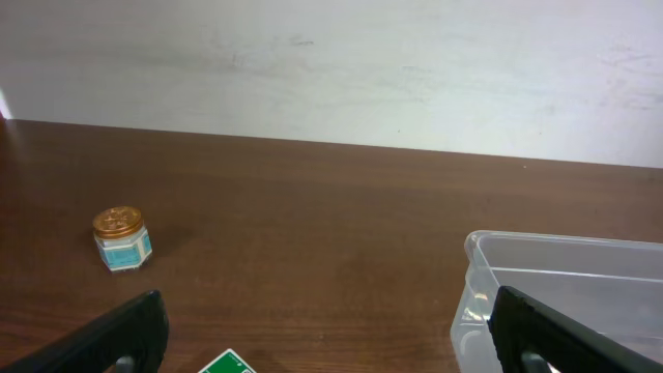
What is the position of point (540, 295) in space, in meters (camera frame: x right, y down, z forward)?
(0.174, 0.091, 0.280)

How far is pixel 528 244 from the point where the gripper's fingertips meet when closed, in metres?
0.218

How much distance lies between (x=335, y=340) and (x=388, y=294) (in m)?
0.074

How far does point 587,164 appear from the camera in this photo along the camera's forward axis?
651 mm

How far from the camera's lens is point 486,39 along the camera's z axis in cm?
54.7

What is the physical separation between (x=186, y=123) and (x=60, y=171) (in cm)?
20.8

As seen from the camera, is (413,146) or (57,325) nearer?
(57,325)

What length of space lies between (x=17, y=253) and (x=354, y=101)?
49.1 centimetres

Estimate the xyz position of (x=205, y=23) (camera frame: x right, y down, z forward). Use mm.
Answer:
(-202, -261, 531)

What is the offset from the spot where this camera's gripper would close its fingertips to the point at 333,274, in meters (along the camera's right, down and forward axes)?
(0.001, 0.054, 0.247)

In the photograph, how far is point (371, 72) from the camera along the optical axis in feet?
1.870

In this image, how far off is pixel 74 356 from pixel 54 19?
67.6 cm

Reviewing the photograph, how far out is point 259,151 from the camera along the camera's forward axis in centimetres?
57.2

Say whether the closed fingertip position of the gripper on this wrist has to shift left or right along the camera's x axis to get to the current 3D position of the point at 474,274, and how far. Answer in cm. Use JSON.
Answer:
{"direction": "right", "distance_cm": 10.2}

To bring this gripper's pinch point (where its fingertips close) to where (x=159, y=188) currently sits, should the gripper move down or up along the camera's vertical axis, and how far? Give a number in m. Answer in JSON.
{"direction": "up", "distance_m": 0.033}

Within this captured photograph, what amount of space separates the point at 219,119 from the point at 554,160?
0.645 m

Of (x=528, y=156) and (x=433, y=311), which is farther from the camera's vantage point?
(x=528, y=156)

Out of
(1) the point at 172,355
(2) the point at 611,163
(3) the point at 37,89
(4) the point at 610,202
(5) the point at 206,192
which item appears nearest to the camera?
(1) the point at 172,355

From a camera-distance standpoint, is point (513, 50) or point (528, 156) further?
point (528, 156)

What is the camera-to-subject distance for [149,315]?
0.086 m

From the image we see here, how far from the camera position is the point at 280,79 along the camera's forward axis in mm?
574

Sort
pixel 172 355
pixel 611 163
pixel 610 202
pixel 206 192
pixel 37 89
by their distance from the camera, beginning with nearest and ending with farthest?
1. pixel 172 355
2. pixel 206 192
3. pixel 610 202
4. pixel 37 89
5. pixel 611 163

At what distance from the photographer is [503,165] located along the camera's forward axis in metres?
0.612

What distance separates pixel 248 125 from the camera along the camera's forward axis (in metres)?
0.615

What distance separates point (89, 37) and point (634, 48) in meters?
0.894

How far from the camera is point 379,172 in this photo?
0.545 metres

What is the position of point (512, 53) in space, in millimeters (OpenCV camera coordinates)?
(299, -224, 557)
